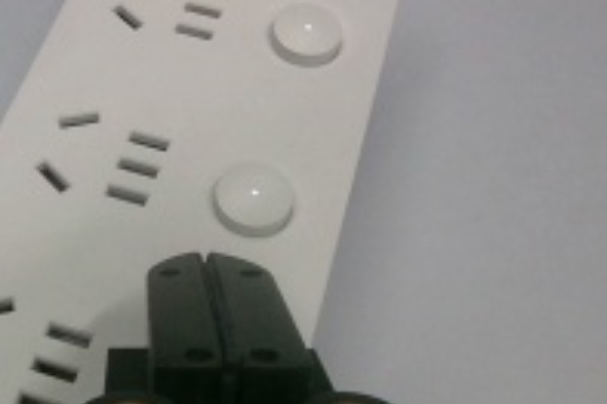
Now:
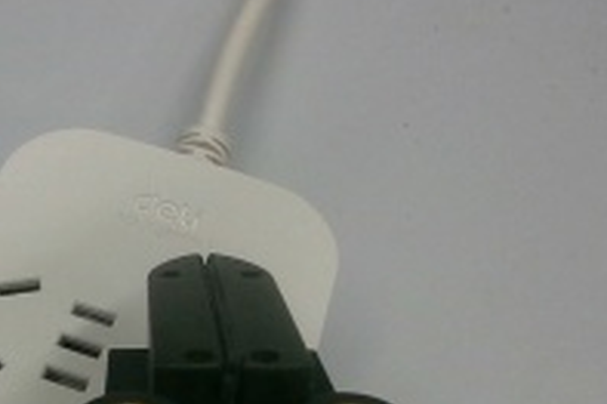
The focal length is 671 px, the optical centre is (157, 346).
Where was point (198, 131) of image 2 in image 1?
out of view
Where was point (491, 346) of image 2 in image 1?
[539, 68]
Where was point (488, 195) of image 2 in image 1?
out of view
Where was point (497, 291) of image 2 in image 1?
[544, 27]
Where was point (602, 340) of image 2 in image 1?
out of view
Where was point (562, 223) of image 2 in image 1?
out of view
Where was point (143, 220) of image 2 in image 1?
out of view
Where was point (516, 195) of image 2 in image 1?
out of view
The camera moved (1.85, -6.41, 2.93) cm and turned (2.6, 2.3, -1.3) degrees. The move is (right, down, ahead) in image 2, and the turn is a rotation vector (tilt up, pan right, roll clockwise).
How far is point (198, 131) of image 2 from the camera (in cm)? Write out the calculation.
Match in image 1: out of view, so can't triangulate
Estimated depth ≈ 15.1 cm
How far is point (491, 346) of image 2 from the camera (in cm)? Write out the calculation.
Match in image 1: (539, 68)
Lens distortion: small
With the camera's turn undone = (539, 68) rotated by (-2.6, -2.3, 1.3) degrees = (504, 117)
Shift in y = 117 - 346 = -229 px
Pixels from centre = 117 - 346 = -229 px
Depth = (focal length · move down - pixels from centre · move ahead) / shift = (671 · (-6.41) - (-229) · 2.93) / (-229) = (-4301.11 - (-670.97)) / (-229) = -3630.14 / (-229) = 15.9 cm
